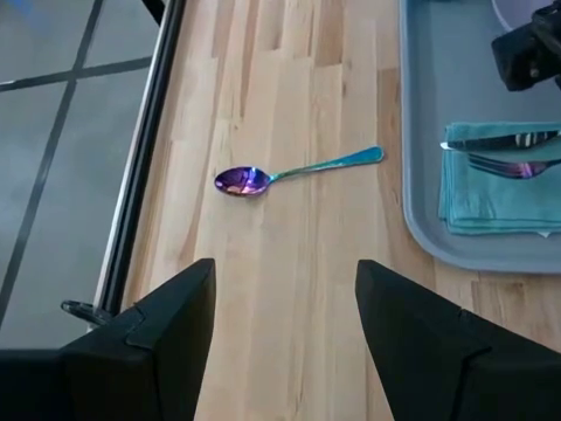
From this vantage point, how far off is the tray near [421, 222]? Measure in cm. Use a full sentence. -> The z-distance from the camera to the tray near [421, 222] is 39.6 cm.
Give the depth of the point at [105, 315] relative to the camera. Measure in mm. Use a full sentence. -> The point at [105, 315] has a depth from the camera of 457 mm.
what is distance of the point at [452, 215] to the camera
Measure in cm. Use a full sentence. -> From the lens, the point at [452, 215] is about 39.1 cm away.
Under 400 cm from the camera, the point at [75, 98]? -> Yes
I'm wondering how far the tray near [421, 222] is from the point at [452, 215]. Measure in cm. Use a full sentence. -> As the crow flies, the point at [452, 215] to the tray near [421, 222] is 3.1 cm.
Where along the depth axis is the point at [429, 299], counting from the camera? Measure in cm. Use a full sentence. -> The distance between the lens and the point at [429, 299] is 8.0 cm.
